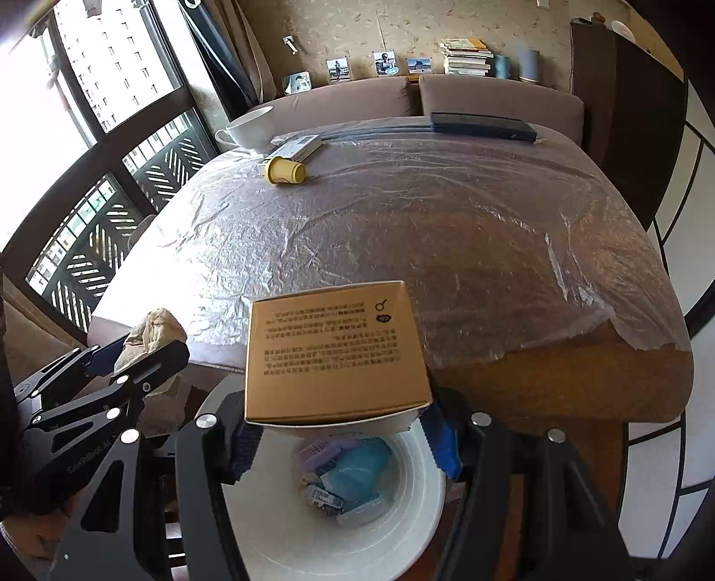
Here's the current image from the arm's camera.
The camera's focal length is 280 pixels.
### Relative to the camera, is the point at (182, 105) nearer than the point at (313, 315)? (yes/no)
No

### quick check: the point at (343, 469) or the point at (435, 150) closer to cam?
Of the point at (343, 469) and the point at (435, 150), nearest the camera position is the point at (435, 150).

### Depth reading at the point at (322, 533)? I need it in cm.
Measured from the camera, the point at (322, 533) is 29 cm away.

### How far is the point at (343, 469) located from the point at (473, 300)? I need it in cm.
A straight line from the point at (343, 469) to the point at (473, 300) would be 35 cm long.

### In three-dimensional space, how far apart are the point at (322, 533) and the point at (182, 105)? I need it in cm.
The point at (322, 533) and the point at (182, 105) are 183 cm apart.

